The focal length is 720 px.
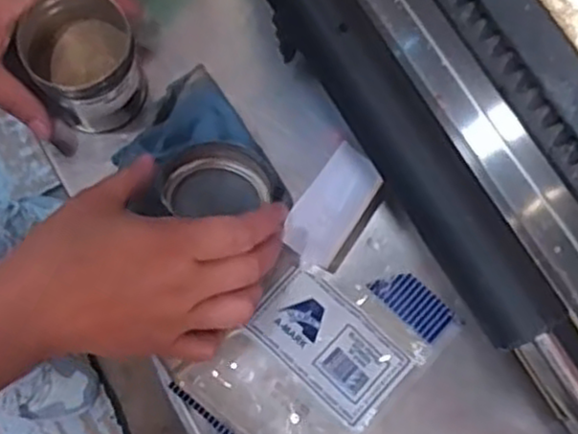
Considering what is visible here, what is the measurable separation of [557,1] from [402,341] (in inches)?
8.30

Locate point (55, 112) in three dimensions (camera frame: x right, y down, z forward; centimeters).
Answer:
(-15.1, -6.7, 46.6)

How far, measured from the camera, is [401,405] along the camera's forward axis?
0.44m

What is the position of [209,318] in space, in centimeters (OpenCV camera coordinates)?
(-4.2, 5.4, 37.8)

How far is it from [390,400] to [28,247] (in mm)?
229

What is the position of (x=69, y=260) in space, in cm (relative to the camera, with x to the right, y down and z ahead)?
(-10.5, 2.1, 33.9)

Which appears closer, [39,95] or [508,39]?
[508,39]

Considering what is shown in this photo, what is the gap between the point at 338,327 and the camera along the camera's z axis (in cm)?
43.7

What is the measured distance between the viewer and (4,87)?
42.3 cm

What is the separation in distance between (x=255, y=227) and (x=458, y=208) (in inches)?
5.50

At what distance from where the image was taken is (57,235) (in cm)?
35.5

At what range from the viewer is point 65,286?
33.7 cm

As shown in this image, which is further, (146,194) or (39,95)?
(39,95)

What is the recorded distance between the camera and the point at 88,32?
457 mm

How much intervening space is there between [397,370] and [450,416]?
1.65 inches

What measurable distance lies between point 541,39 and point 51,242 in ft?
0.80

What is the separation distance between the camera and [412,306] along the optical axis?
0.45 m

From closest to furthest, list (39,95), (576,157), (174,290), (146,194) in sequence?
(576,157), (174,290), (146,194), (39,95)

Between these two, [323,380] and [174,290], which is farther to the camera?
[323,380]

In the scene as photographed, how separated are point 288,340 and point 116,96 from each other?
0.18 metres

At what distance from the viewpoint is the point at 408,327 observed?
44.6 centimetres

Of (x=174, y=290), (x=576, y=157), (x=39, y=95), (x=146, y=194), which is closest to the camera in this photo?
(x=576, y=157)

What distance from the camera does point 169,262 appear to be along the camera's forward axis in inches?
14.15
